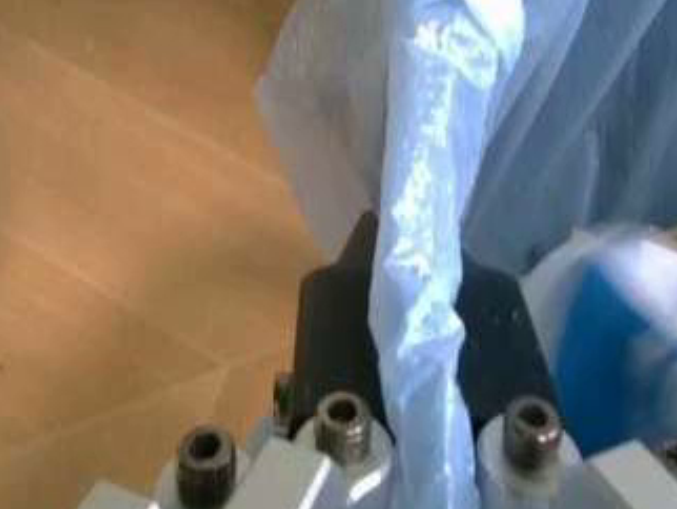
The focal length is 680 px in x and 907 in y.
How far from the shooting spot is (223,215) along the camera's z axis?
577 millimetres

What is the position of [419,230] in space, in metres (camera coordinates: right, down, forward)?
(0.012, -0.003, 0.104)

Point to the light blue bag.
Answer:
(434, 375)

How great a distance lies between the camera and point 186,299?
538 millimetres

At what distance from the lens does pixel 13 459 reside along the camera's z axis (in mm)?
470

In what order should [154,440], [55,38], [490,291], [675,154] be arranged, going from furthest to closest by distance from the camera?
[55,38] > [154,440] > [675,154] > [490,291]

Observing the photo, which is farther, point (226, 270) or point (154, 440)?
point (226, 270)

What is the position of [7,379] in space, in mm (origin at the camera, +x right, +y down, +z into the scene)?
(-239, 68, 493)

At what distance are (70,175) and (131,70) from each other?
0.335 ft

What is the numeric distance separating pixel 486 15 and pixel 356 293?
42 millimetres

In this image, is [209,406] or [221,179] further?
[221,179]

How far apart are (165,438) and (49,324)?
116 millimetres

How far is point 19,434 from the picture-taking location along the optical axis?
478 mm

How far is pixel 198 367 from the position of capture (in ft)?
1.685

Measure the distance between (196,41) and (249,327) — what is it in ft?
0.787

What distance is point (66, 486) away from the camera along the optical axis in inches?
18.25

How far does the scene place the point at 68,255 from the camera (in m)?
0.543

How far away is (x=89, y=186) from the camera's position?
22.56 inches
